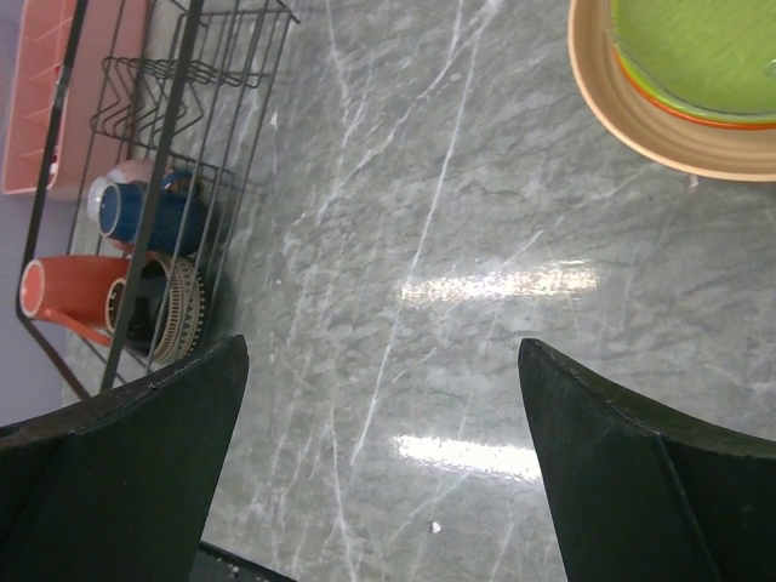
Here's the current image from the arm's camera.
Measured at the fingertips, my distance to the orange mug is 449 millimeters.
The TCP must translate sideways to align with the large tan-yellow plate at pixel column 729, row 154, by 164 millimeters right.
The distance from the fingertips to the lime green plate at pixel column 699, row 55 is 205 millimeters.
